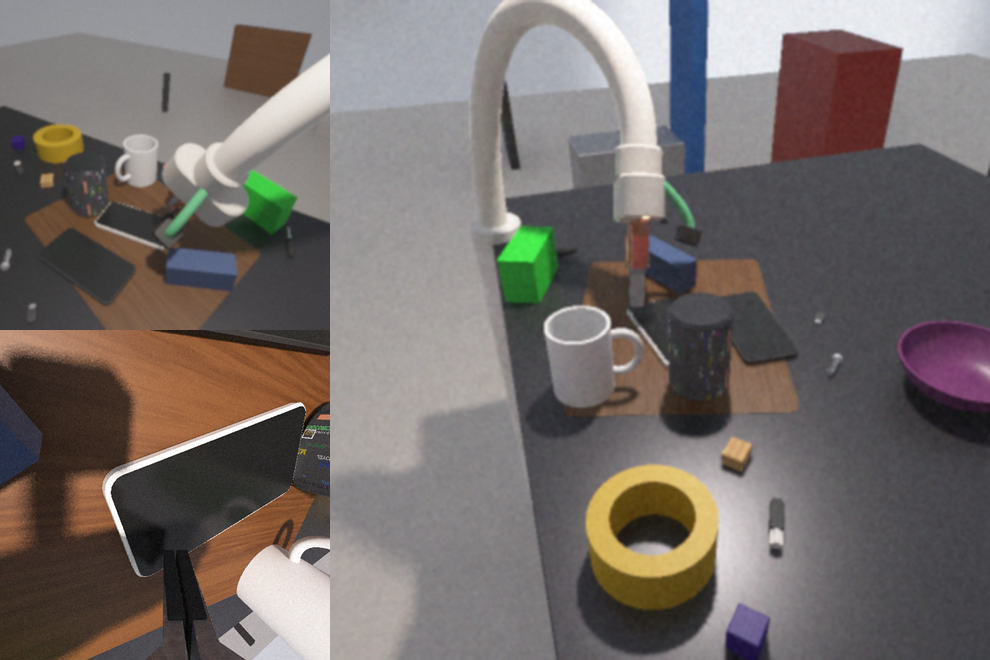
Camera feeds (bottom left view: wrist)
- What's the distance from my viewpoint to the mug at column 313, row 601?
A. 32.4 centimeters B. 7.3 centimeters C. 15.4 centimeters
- C
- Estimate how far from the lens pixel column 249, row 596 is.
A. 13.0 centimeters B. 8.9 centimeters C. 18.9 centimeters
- C
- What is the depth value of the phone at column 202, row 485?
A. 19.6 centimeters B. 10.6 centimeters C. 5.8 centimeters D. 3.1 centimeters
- B
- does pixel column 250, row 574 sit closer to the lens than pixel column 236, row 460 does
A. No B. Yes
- A
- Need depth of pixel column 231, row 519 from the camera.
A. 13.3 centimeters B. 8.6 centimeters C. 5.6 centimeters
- A
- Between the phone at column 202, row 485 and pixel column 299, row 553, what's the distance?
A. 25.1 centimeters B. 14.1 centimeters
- B
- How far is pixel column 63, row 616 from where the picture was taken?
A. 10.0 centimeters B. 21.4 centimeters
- A
